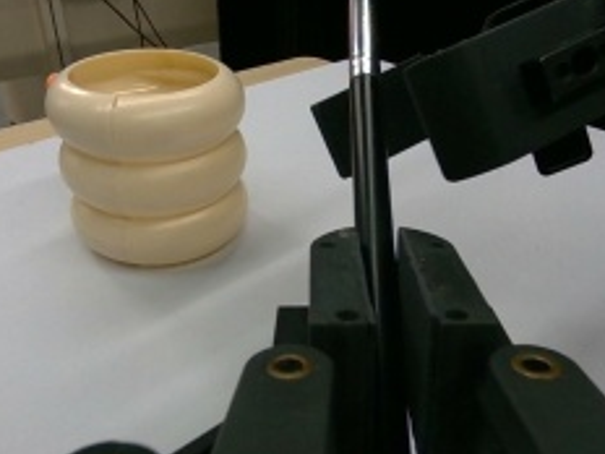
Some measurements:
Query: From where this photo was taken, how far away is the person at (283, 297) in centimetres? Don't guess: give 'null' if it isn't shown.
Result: null
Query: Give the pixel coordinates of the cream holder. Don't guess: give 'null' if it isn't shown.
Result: (144, 155)
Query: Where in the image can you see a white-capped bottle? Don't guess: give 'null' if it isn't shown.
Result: null
